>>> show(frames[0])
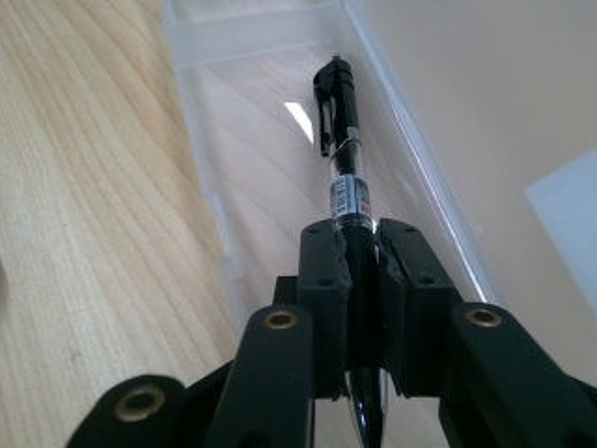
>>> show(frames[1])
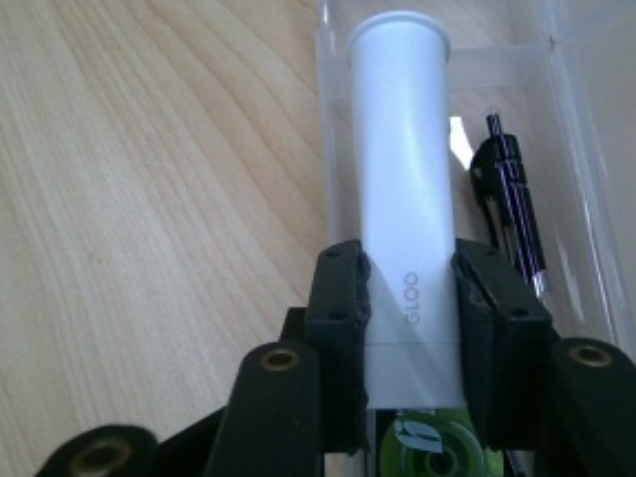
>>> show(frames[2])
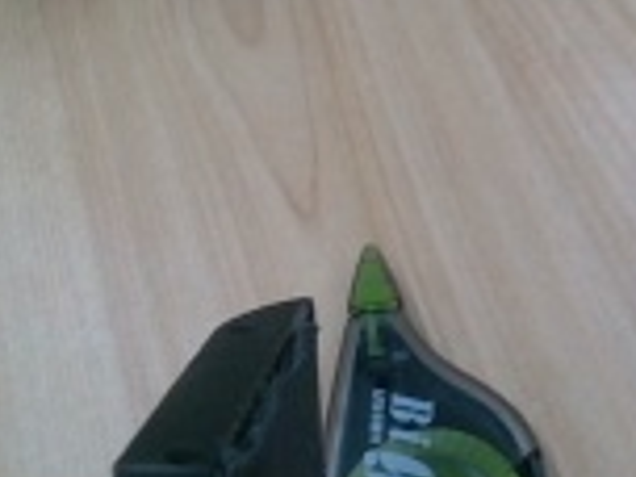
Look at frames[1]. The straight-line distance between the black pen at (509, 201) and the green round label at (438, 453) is 73 mm.
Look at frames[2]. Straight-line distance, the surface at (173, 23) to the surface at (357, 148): 55 mm.
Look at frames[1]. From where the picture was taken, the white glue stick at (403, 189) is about 102 mm away.
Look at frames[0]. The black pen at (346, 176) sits 112 mm from the camera.
